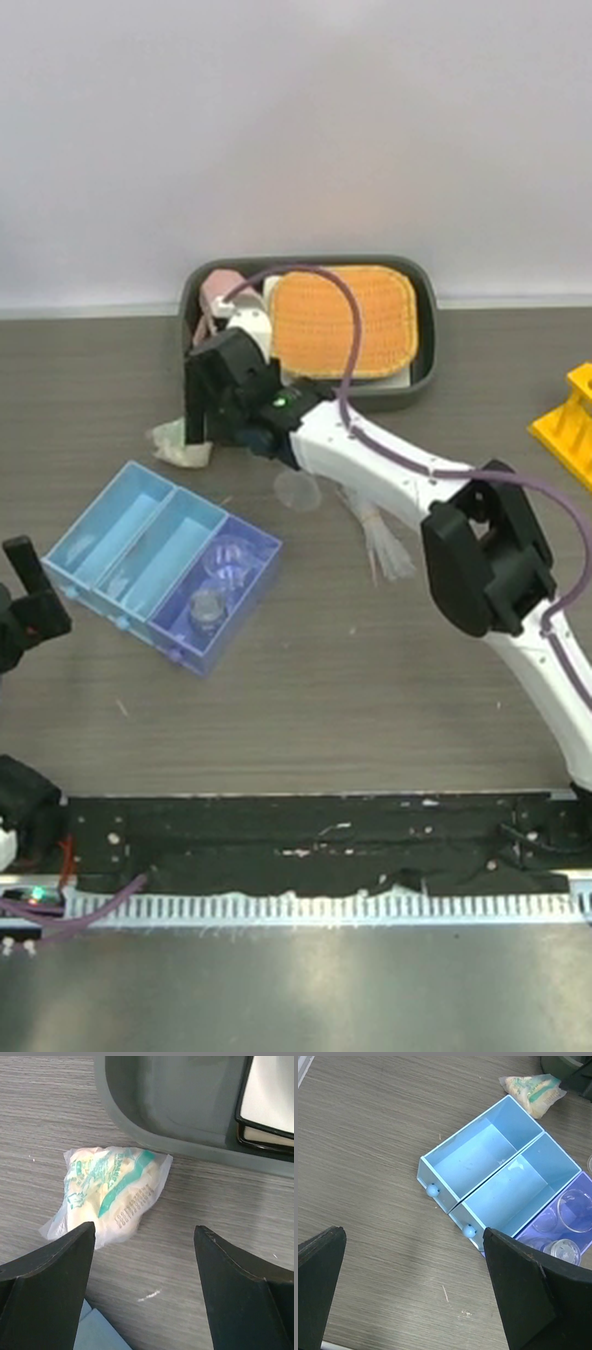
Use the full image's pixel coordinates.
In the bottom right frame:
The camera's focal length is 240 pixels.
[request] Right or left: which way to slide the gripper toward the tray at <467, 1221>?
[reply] Right.
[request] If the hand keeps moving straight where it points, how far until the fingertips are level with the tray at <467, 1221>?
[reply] About 10.3 centimeters.
